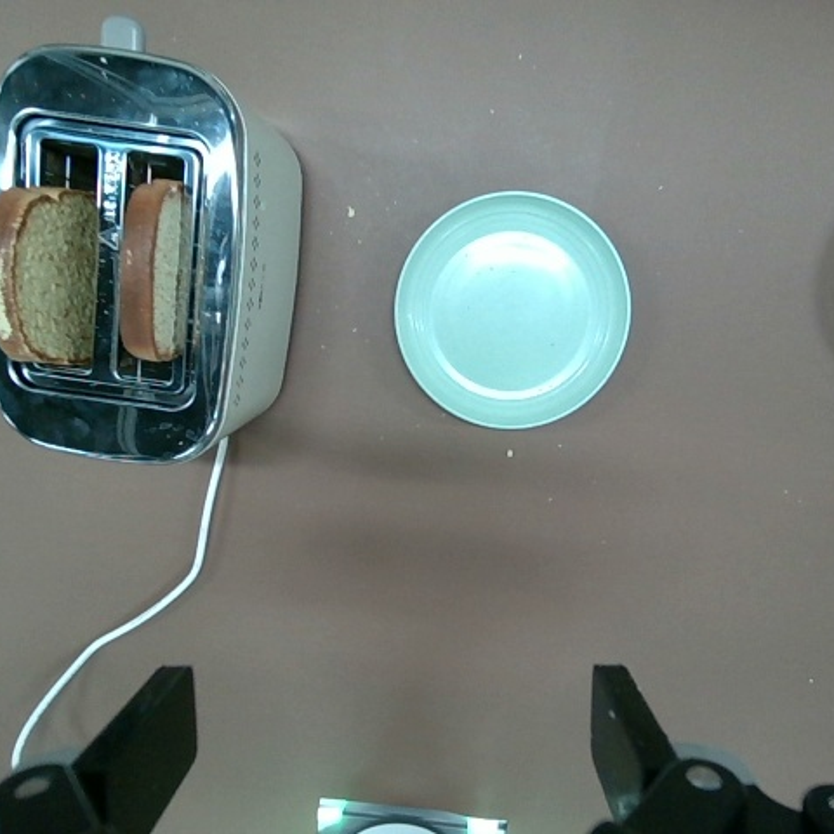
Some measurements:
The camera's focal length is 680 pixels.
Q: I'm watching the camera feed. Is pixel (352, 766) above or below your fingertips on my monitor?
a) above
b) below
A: b
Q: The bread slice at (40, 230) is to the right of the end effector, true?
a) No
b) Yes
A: a
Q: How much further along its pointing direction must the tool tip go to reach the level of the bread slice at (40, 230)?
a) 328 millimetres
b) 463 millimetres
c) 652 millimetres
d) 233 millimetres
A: d
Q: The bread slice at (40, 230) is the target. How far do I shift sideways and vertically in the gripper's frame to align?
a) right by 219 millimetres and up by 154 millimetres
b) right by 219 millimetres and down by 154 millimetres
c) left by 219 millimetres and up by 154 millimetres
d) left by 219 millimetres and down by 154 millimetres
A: c
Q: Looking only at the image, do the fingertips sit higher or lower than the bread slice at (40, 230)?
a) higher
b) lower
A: b
